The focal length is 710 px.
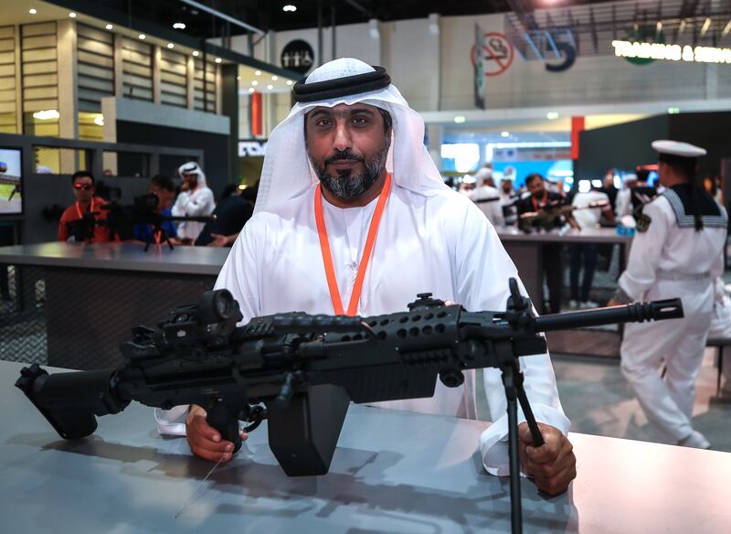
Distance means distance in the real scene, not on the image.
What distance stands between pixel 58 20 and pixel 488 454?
1044 cm

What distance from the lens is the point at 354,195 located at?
5.72 ft

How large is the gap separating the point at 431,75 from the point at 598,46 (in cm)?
444

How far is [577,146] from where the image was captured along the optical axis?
18531 millimetres

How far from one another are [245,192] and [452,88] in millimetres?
13741

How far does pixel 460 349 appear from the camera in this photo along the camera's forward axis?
0.93 metres

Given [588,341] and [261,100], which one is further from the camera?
[261,100]

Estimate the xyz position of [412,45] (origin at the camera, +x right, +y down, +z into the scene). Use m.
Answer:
(1.30, -6.11, 19.64)

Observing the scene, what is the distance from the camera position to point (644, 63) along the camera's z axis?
1762 centimetres

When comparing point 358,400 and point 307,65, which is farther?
point 307,65

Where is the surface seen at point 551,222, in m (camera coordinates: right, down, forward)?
(1.84, -0.44, 7.03)

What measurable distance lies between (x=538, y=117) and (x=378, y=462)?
1867 centimetres

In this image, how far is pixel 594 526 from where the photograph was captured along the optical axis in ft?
3.12

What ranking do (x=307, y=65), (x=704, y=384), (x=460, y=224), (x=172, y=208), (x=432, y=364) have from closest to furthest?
(x=432, y=364) → (x=460, y=224) → (x=704, y=384) → (x=172, y=208) → (x=307, y=65)

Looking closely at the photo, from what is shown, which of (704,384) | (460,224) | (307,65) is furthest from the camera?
(307,65)

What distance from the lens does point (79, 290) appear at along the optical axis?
4000 millimetres

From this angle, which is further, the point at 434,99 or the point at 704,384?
the point at 434,99

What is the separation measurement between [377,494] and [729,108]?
61.4 feet

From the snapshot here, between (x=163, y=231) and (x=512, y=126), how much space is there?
17.5 metres

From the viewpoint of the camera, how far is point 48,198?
7.20 meters

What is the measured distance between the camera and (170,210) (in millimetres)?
7695

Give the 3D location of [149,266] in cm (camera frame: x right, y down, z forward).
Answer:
(-107, 0, 352)

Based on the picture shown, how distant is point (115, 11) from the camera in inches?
414
